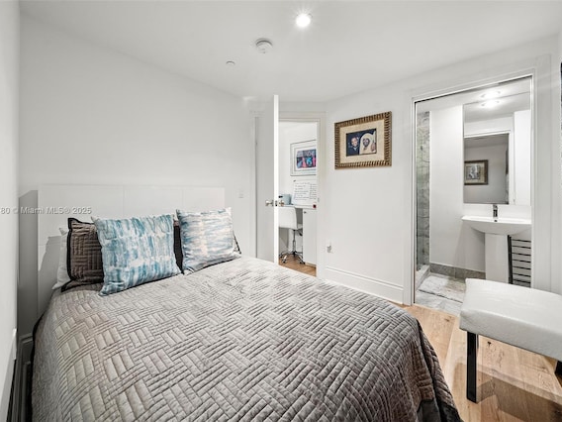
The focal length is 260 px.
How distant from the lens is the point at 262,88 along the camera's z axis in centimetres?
290

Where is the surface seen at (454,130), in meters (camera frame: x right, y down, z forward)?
(2.32, -1.08, 3.49)

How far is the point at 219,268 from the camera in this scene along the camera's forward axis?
188 cm

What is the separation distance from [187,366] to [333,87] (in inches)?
115

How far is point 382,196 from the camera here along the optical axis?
2.93 m

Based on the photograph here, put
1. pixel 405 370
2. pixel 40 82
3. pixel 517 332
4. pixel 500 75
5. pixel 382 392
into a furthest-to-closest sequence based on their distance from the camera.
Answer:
pixel 500 75
pixel 40 82
pixel 517 332
pixel 405 370
pixel 382 392

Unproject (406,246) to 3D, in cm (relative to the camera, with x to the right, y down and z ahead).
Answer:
(132, 37, 275)

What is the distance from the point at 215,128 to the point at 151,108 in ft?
2.21

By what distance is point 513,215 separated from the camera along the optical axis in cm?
317

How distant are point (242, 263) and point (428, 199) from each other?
3.01 metres

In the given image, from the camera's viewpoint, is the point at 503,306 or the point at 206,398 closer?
the point at 206,398

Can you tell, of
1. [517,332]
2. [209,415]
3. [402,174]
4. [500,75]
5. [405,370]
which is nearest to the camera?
[209,415]

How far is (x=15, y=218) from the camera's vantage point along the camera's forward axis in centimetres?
150

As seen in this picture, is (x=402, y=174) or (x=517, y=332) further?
(x=402, y=174)

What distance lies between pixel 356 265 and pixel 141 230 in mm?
2423

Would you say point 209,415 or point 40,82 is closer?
point 209,415

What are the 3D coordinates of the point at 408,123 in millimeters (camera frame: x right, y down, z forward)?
(1308, -903, 2687)

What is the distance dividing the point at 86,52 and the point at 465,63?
10.3ft

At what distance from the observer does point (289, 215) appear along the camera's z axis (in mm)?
4516

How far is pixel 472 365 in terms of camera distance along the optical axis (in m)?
1.52

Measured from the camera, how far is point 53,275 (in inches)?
69.8

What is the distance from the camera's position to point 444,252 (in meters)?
3.66

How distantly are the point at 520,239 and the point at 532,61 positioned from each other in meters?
1.98
